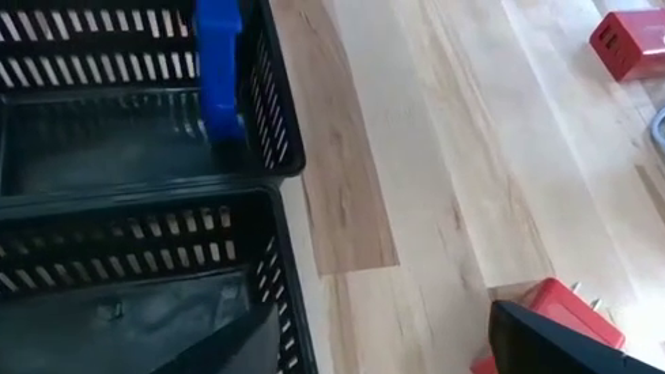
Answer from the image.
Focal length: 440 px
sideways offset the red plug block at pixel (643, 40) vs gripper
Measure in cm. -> right: 19.3
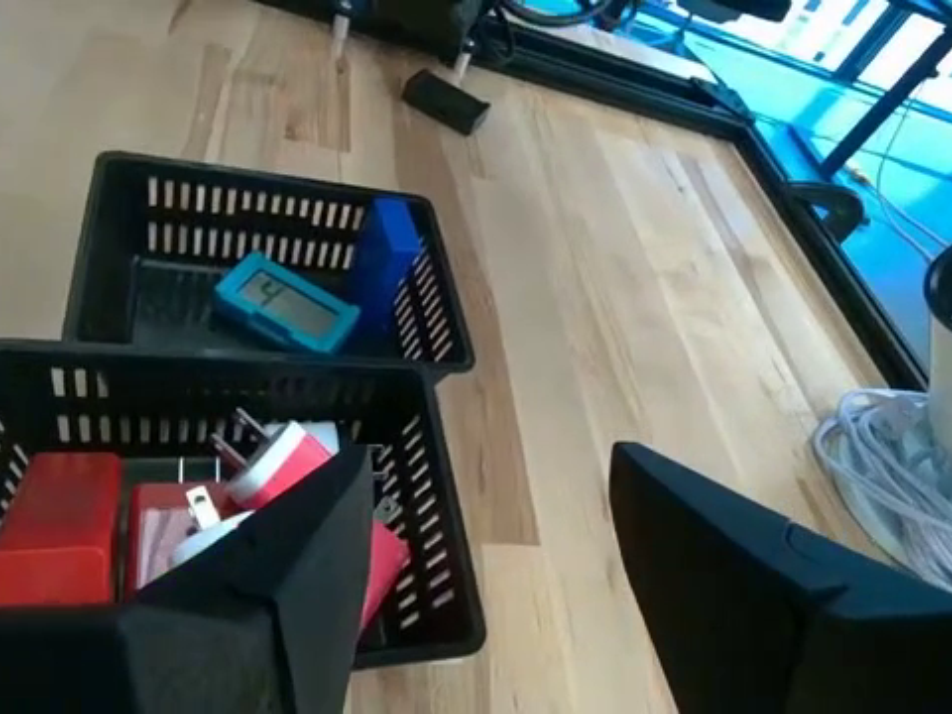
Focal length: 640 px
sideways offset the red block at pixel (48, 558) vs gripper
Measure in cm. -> left: 11.1
